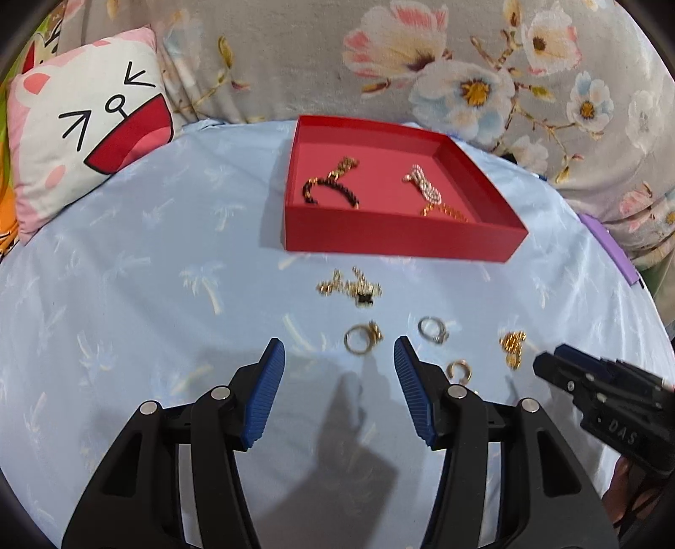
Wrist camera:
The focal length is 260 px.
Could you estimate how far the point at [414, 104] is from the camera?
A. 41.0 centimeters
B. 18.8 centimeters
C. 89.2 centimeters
A
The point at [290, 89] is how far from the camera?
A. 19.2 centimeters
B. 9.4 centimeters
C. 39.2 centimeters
C
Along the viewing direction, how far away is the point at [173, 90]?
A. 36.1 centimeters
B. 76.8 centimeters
A
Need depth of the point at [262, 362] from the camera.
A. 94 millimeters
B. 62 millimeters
A
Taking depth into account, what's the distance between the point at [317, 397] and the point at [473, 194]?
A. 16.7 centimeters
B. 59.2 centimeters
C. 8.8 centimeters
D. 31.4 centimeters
D
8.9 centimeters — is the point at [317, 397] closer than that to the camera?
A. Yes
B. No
B
